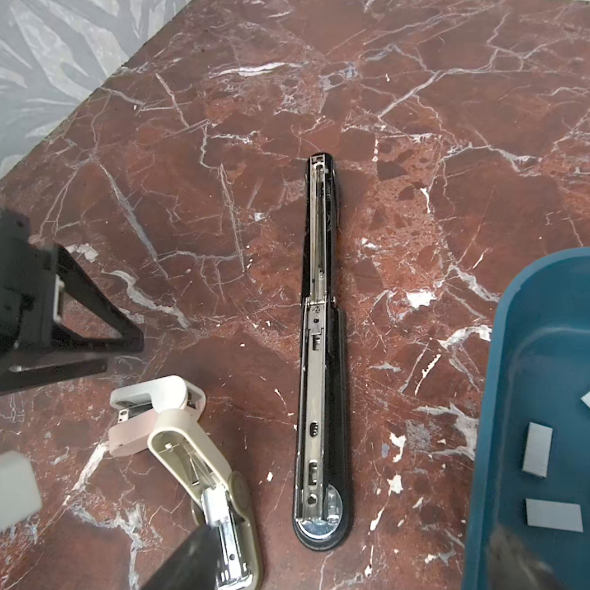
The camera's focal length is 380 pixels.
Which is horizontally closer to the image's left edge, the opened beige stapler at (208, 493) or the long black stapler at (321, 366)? the opened beige stapler
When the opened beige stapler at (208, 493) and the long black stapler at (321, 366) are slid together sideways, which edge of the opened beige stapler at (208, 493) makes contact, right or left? right
